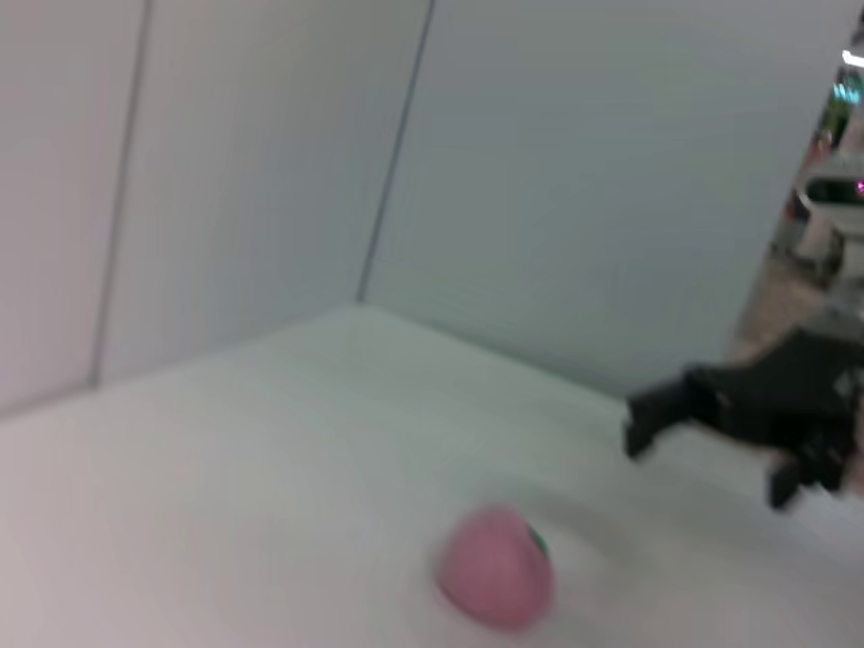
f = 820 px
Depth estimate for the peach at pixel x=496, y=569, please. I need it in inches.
16.3 in

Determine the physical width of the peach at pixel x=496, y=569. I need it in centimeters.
6.0 cm

